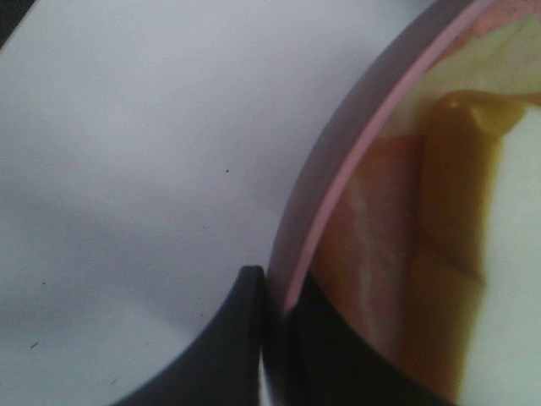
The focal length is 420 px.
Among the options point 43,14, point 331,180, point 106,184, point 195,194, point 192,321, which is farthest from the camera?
point 192,321

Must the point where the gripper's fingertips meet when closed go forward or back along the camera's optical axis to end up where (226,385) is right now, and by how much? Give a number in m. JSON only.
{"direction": "back", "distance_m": 0.056}

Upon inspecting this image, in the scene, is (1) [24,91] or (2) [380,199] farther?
(1) [24,91]

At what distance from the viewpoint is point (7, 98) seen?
0.18 meters

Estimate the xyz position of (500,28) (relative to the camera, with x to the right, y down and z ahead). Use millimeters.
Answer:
(54, -37, 101)

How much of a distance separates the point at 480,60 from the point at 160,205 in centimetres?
17.4

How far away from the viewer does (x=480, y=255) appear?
0.354 feet

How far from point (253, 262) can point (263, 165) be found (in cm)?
6.6

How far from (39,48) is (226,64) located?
85mm

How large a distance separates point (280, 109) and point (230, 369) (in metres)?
0.19

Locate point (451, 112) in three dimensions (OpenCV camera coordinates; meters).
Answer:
(0.044, -0.018, 0.104)

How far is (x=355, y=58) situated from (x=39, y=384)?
0.26m

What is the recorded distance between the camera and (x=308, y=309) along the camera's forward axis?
0.296ft

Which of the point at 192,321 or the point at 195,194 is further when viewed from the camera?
the point at 192,321

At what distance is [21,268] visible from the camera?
8.29 inches

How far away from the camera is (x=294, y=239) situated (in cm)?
9.2

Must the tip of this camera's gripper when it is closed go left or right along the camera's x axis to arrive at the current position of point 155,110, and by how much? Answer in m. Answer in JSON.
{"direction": "left", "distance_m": 0.058}

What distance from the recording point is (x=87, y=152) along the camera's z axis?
205mm

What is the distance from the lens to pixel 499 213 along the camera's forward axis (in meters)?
0.10

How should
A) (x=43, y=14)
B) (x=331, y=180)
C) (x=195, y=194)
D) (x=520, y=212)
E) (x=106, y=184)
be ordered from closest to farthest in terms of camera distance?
(x=331, y=180) < (x=520, y=212) < (x=43, y=14) < (x=106, y=184) < (x=195, y=194)

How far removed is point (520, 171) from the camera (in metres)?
0.10

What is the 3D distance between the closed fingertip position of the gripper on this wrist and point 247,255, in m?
0.15

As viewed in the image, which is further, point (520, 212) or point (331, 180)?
point (520, 212)

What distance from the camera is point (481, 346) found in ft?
0.38

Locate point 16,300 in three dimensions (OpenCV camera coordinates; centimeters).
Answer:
(-12.8, 5.8, 21.5)

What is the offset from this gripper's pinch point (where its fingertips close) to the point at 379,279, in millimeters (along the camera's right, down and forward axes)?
(31, -5, 1)

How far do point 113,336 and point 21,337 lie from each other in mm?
47
